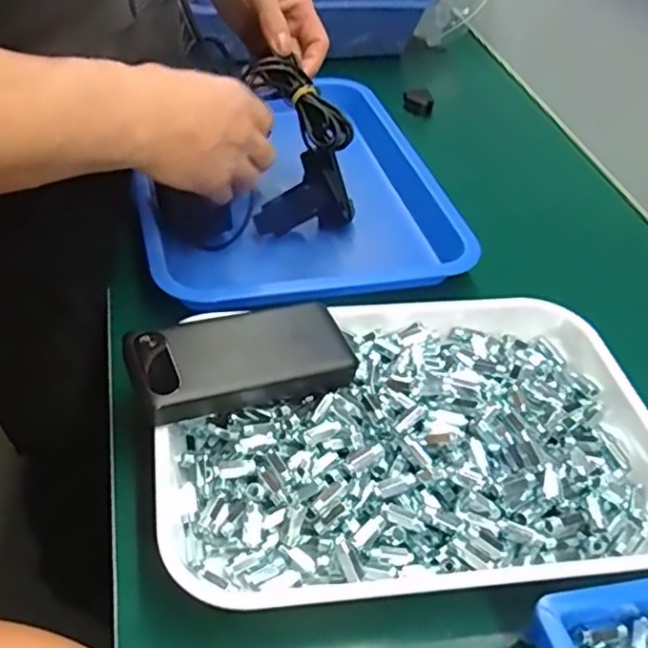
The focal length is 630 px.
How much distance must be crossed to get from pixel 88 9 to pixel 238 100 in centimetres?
12.3

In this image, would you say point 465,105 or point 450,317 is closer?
point 450,317

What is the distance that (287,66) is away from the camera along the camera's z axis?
0.58 meters

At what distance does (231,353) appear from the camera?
0.44 meters

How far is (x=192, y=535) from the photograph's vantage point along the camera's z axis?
0.39 m

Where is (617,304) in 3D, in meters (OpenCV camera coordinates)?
(0.317, -0.017, 0.732)

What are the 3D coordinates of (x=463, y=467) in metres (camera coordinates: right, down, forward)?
(0.093, 0.097, 0.429)

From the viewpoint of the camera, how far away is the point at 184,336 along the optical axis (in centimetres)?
43.9

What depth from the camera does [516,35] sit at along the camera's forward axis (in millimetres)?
930

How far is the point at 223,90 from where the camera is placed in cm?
46.8

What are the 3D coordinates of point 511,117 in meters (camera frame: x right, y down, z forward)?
(0.233, -0.256, 0.868)

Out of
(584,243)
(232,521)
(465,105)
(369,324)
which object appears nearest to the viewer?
(232,521)

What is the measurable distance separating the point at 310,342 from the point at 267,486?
0.363 feet

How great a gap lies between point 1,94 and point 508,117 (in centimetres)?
69.2

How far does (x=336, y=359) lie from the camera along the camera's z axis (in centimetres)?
45.4

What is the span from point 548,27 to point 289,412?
2.279 ft

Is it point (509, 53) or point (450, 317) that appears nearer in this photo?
point (450, 317)

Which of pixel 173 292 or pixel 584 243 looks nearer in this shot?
pixel 173 292

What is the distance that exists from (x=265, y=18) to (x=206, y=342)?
32.2 centimetres

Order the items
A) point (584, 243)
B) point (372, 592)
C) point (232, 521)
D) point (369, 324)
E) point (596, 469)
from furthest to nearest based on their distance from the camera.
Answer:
point (584, 243) → point (369, 324) → point (596, 469) → point (232, 521) → point (372, 592)

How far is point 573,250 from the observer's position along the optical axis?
777 millimetres

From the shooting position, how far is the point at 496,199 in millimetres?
838

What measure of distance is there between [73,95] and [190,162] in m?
0.10
